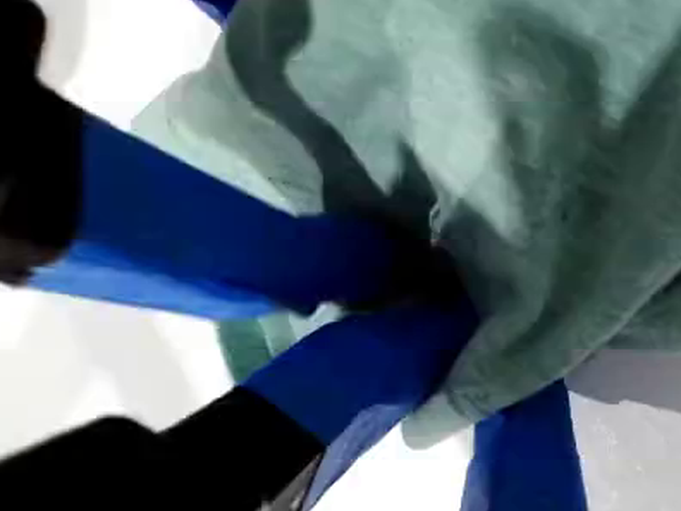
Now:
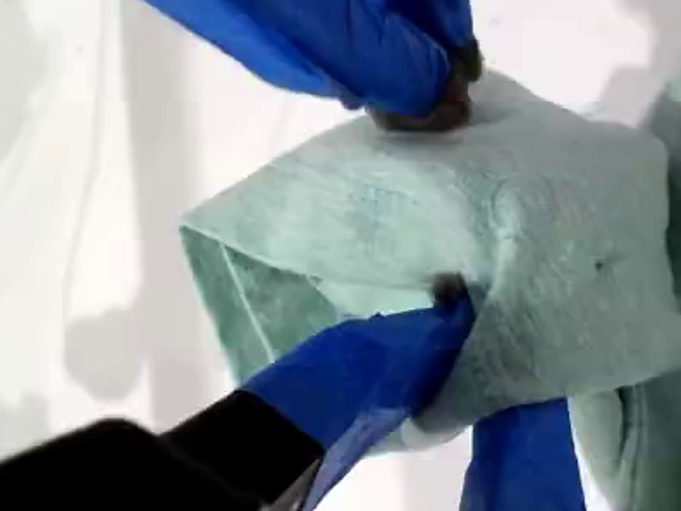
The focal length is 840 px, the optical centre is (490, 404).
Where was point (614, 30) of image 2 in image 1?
out of view
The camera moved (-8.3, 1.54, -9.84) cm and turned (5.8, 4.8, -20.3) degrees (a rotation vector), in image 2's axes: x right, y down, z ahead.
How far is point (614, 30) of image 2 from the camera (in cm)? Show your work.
Match in image 1: out of view, so can't triangulate
Depth by eye ≈ 28.3 cm
